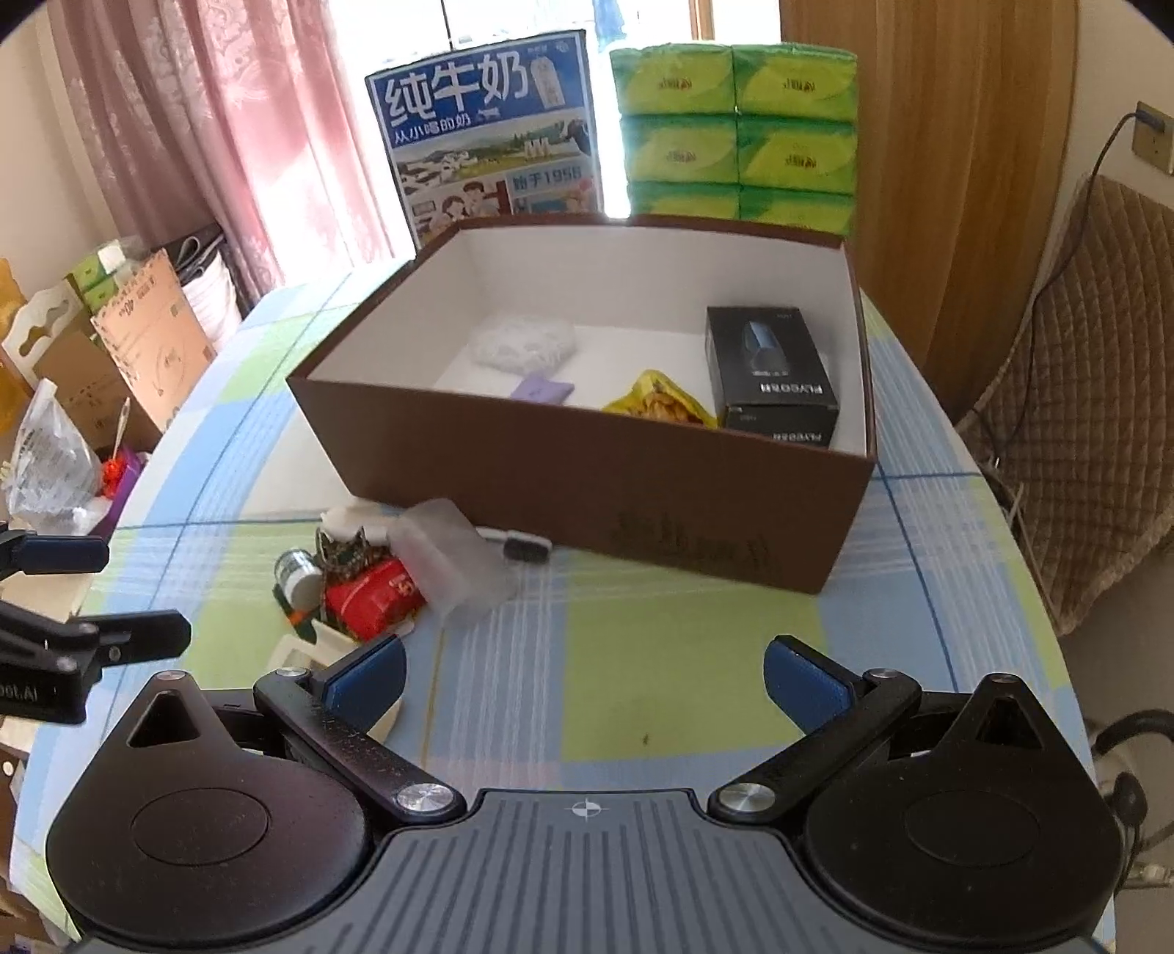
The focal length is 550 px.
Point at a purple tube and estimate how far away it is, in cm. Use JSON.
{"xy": [544, 387], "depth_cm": 44.4}
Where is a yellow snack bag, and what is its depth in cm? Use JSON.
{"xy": [661, 401], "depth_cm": 39.3}
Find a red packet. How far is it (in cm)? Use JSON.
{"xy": [371, 593], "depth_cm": 31.4}
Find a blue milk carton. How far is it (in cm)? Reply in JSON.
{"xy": [489, 140], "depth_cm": 47.6}
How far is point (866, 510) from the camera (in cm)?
33.8
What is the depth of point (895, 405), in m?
0.398
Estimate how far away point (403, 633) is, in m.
0.324
